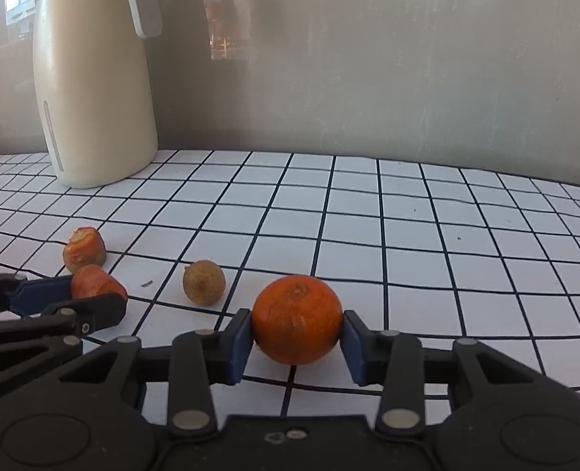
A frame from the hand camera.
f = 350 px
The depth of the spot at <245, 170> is 370 mm.
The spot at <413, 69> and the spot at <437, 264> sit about 239 mm from each other.
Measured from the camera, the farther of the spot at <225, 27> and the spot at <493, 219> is the spot at <225, 27>.
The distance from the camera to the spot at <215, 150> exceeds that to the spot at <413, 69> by 101 mm.
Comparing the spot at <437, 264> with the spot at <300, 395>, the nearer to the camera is the spot at <300, 395>.
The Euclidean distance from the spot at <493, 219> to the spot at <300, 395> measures 238 mm.
